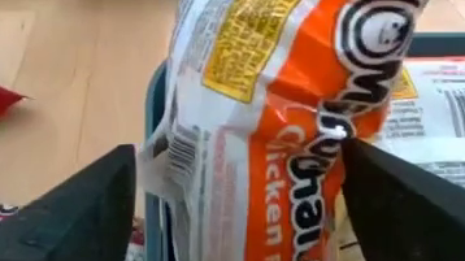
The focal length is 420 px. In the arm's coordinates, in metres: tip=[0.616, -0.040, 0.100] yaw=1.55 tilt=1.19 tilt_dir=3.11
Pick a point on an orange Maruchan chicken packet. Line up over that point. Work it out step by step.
Orange Maruchan chicken packet: at (300, 85)
Where the gripper would land: (236, 168)
Gap right in the image ~ 0.008 m
Gap up in the image ~ -0.007 m, after correcting for the viewing angle (in raw pixels, the point is above the landing spot)
Image right, in the arm's axes = (cos(yaw), sin(yaw)) = (cos(1.55), sin(1.55)) = (0.021, 1.000)
Image up, in the arm's axes = (-sin(yaw), cos(yaw)) = (-1.000, 0.021)
Move = gap right * image right + gap up * image up = 0.008 * (0.021, 1.000) + (-0.007) * (-1.000, 0.021) = (0.007, 0.008) m
New position = tip + move = (0.616, -0.040) + (0.007, 0.008) = (0.623, -0.032) m
Distance to move = sqrt(0.007**2 + 0.008**2) = 0.011 m
Lined up already (within 0.02 m)? 0.011 < 0.02, so yes
